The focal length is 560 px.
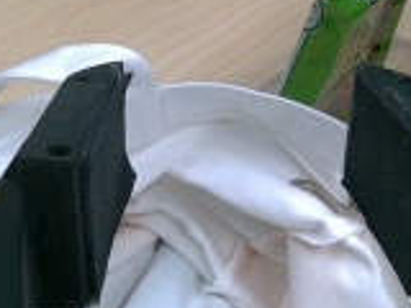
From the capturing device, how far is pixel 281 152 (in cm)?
23.9

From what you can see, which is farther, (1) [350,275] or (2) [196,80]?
(2) [196,80]

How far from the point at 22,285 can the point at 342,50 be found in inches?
8.01

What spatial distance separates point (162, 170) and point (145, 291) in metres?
0.06

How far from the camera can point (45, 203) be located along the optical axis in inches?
3.15

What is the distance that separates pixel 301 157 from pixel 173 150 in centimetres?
5.5

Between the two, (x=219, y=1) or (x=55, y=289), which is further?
(x=219, y=1)

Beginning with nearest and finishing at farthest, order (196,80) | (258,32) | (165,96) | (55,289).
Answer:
(55,289) < (165,96) < (196,80) < (258,32)

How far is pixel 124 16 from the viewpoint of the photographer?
1.396ft

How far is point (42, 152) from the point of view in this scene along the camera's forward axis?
0.261ft

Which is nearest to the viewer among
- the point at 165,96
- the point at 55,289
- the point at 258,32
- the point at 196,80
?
the point at 55,289

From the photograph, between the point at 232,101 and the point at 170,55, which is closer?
the point at 232,101

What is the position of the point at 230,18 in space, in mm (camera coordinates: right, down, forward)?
(20, -110, 449)

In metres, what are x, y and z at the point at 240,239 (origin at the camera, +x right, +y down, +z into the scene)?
(0.016, 0.040, 0.264)

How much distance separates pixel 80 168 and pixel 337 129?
158mm

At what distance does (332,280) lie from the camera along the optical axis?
0.23 m

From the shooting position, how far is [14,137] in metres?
0.21

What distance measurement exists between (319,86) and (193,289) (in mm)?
110

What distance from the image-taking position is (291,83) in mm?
260

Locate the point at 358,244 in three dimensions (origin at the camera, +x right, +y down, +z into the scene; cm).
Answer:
(6.1, 3.6, 22.7)

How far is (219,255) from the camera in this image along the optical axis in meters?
0.27

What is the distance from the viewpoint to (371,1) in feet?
0.77

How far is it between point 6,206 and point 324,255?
0.18 meters
